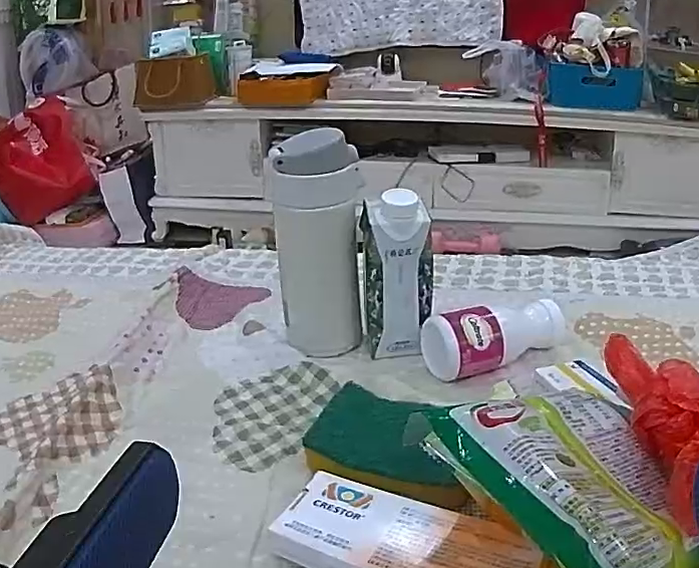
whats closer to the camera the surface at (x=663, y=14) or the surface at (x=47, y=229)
It looks like the surface at (x=663, y=14) is nearer.
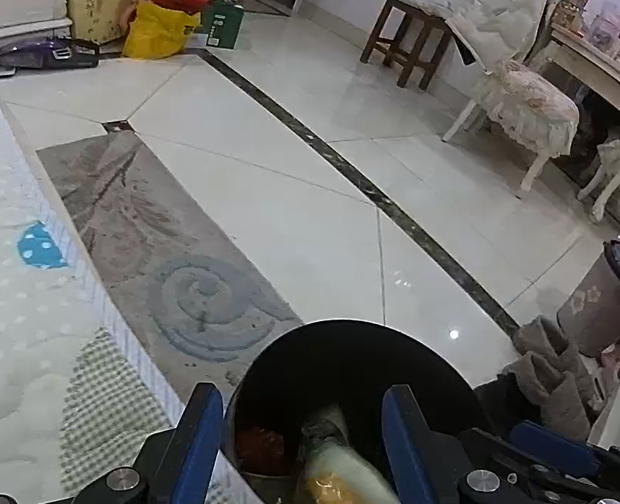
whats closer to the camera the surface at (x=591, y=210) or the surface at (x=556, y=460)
It looks like the surface at (x=556, y=460) is nearer.
